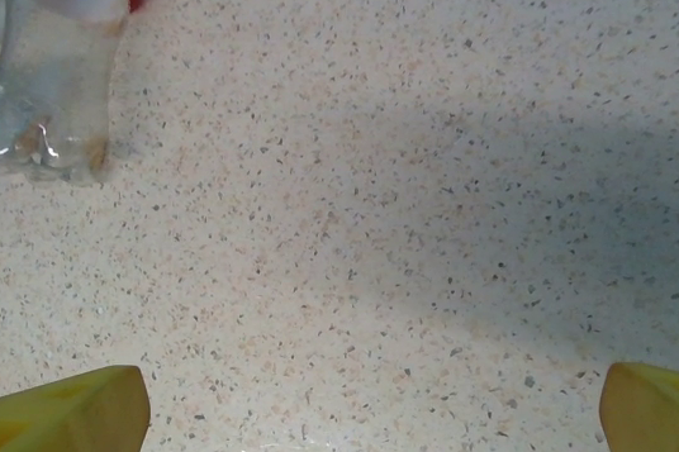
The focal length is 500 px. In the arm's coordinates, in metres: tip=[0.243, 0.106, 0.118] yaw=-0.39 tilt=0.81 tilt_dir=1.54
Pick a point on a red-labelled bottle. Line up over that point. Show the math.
Red-labelled bottle: pixel (62, 19)
Where the gripper would land: (471, 370)
Offset right in the picture: about -0.196 m
Offset up in the picture: about 0.179 m
Picture right, in the arm's axes = (cos(yaw), sin(yaw)) = (cos(-0.39), sin(-0.39)) = (0.925, -0.380)
Picture up, in the arm's axes = (-sin(yaw), cos(yaw)) = (0.380, 0.925)
Move = offset right * picture right + offset up * picture up = -0.196 * (0.925, -0.380) + 0.179 * (0.380, 0.925) = (-0.113, 0.240) m
Goal = tip + move = (0.243, 0.106) + (-0.113, 0.240) = (0.130, 0.346) m
Distance to move = sqrt((-0.113)^2 + 0.240^2) = 0.265 m
Already lined up (within 0.02 m)? 0.265 >= 0.02, so no
